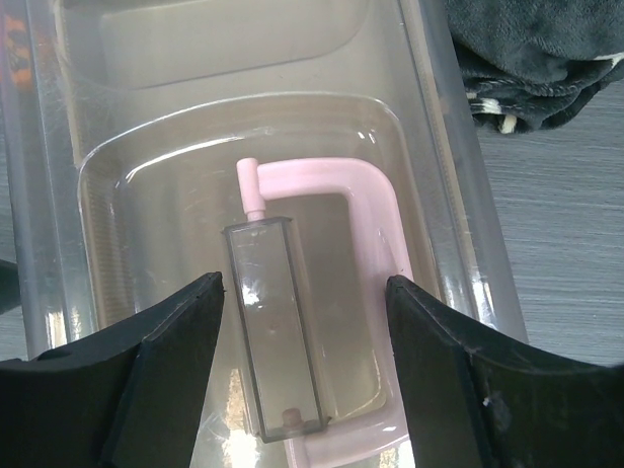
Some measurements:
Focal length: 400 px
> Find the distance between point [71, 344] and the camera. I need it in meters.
0.082 meters, roughly.
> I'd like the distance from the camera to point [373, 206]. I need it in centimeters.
About 14.3 centimeters.
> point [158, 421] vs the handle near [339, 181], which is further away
That would be the handle near [339, 181].
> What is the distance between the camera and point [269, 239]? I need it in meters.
I'd estimate 0.141 meters.
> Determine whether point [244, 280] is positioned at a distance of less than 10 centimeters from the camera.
no
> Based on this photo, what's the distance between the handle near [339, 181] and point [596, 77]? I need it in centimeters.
Around 30.7 centimeters, point to point.
